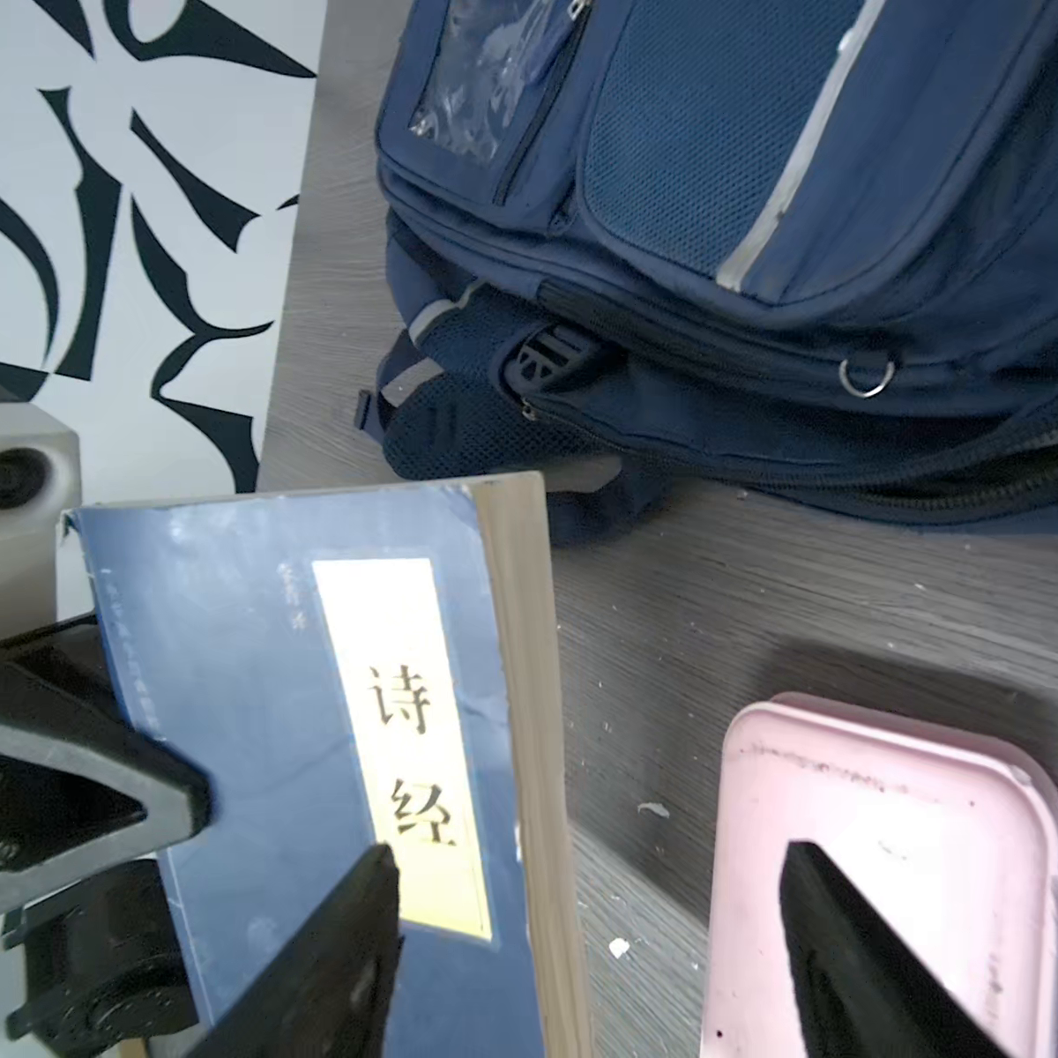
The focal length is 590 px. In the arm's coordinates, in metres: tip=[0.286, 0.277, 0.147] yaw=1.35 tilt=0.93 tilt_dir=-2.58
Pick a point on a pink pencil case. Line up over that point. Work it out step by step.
Pink pencil case: at (927, 806)
Going straight down, the gripper lands at: (855, 764)
Error right in the picture ~ 0.018 m
Error up in the picture ~ -0.007 m
Picture right, in the arm's axes = (cos(yaw), sin(yaw)) = (cos(1.35), sin(1.35)) = (0.219, 0.976)
Picture up, in the arm's axes = (-sin(yaw), cos(yaw)) = (-0.976, 0.219)
Move = error right * picture right + error up * picture up = 0.018 * (0.219, 0.976) + (-0.007) * (-0.976, 0.219) = (0.011, 0.016) m
Target = tip + move = (0.286, 0.277) + (0.011, 0.016) = (0.297, 0.293) m
Distance to move = sqrt(0.011**2 + 0.016**2) = 0.019 m
Lined up to begin with (within 0.02 m)? 0.019 < 0.02, so yes
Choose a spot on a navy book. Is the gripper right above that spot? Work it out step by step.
Navy book: at (328, 633)
Going straight down, the gripper lands at: (855, 764)
Error right in the picture ~ -0.074 m
Error up in the picture ~ 0.034 m
Picture right, in the arm's axes = (cos(yaw), sin(yaw)) = (cos(1.35), sin(1.35)) = (0.219, 0.976)
Picture up, in the arm's axes = (-sin(yaw), cos(yaw)) = (-0.976, 0.219)
Move = error right * picture right + error up * picture up = -0.074 * (0.219, 0.976) + 0.034 * (-0.976, 0.219) = (-0.049, -0.065) m
Target = tip + move = (0.286, 0.277) + (-0.049, -0.065) = (0.237, 0.212) m
Distance to move = sqrt((-0.049)**2 + (-0.065)**2) = 0.081 m
Lined up (within 0.02 m)? 0.081 >= 0.02, so no
